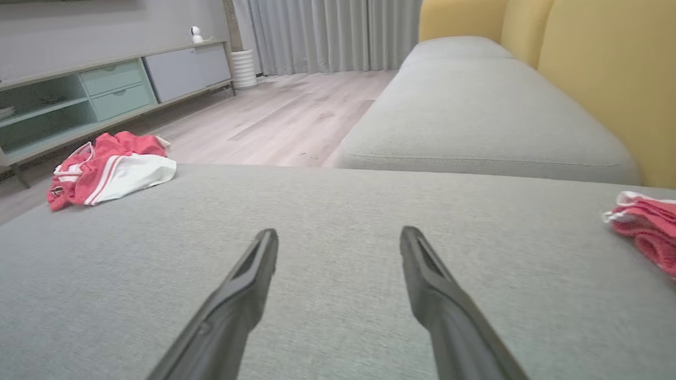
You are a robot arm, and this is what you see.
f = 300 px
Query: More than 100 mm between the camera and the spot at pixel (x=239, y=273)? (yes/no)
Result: no
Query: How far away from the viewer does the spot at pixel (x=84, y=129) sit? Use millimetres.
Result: The spot at pixel (x=84, y=129) sits about 1788 mm away.
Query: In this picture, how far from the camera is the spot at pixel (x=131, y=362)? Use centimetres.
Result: 20.8 cm or so.
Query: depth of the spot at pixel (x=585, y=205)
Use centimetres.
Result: That's 32.6 cm.
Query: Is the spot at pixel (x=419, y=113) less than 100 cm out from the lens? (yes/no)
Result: yes
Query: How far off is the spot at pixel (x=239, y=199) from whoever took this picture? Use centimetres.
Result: It's 39.4 cm away.
